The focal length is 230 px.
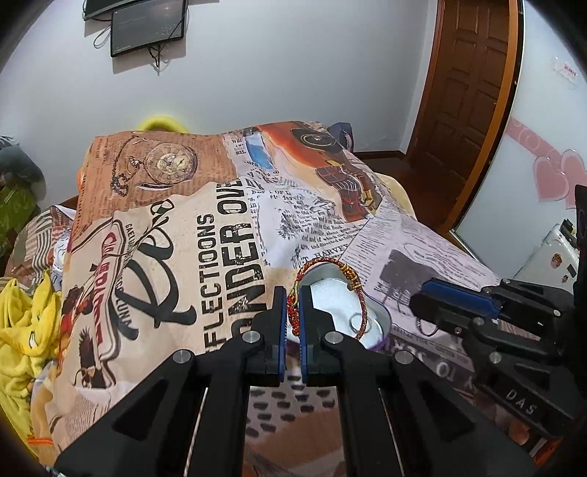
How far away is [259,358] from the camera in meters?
0.071

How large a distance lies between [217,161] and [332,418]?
52.6cm

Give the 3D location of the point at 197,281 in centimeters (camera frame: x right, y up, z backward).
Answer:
(-10.5, -4.9, -22.7)

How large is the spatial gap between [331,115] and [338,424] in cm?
168.1

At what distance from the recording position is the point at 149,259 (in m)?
0.223

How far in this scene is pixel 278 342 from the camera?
7.8 cm

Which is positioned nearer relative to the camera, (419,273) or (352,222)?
(419,273)

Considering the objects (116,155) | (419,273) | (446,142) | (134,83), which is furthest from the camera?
(446,142)

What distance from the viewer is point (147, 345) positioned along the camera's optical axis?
0.513ft

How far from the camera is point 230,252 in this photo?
256 mm

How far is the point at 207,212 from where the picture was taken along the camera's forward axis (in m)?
0.287

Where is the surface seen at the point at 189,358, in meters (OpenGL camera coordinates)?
(-0.036, -0.043, -0.064)

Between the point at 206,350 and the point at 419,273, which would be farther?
the point at 419,273

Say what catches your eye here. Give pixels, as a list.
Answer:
- plain silver ring (358,323)
- red-and-gold braided cord bracelet (327,290)

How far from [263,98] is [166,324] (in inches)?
53.27

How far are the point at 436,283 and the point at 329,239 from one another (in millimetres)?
188

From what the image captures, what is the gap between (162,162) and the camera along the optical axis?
1.396 ft

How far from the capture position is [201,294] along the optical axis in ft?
0.711
